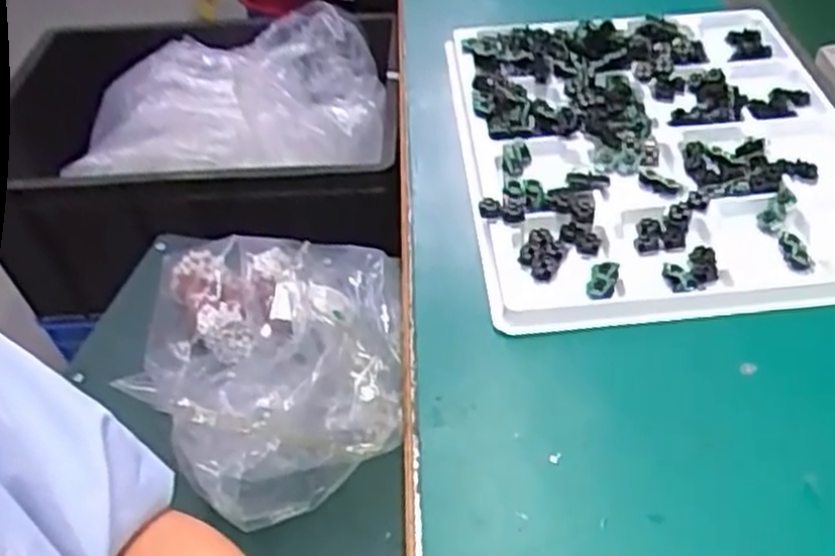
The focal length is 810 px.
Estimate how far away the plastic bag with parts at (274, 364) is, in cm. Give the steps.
Endpoints: (255, 237), (255, 531)
Physical span ~ 27.8 cm
Span in pixels = 531 - 237 = 294 px
Distance from the camera = focal length * physical span / span in pixels = 810 * 27.8 / 294 = 76.6 cm
